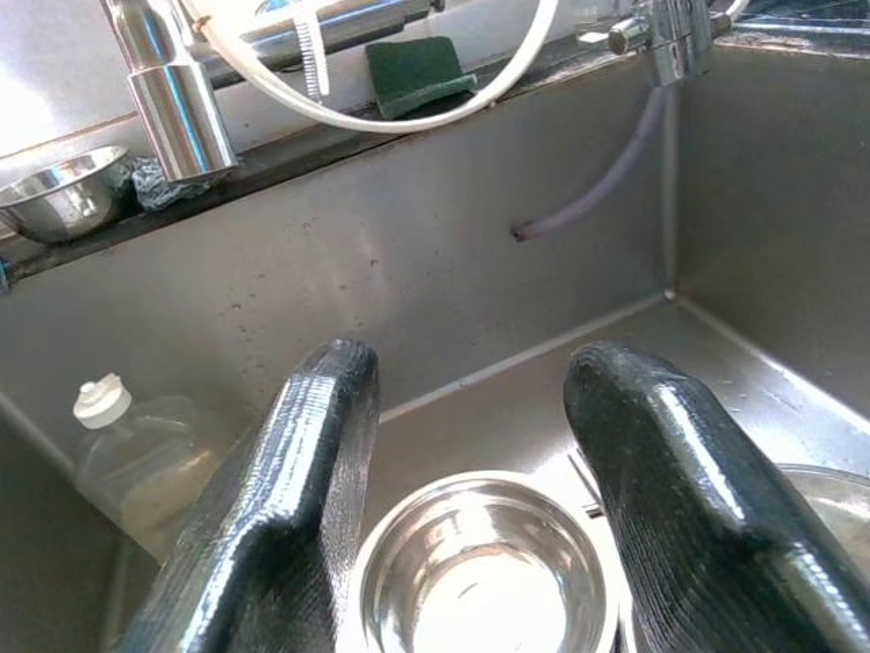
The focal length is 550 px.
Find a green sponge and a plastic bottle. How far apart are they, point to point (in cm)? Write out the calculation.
Green sponge: at (415, 74), depth ~ 36.0 cm
Plastic bottle: at (150, 456), depth ~ 33.4 cm
Gap across the image ~ 29.5 cm
Depth gap = 36.0 - 33.4 = 2.6 cm
Total distance = sqrt(gap across the image**2 + depth gap**2) = sqrt(29.5**2 + 2.6**2) = 29.6 cm
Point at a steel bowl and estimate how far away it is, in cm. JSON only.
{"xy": [76, 196], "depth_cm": 31.0}
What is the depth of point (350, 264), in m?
0.375
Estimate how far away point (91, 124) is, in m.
0.333
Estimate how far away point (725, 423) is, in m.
0.065
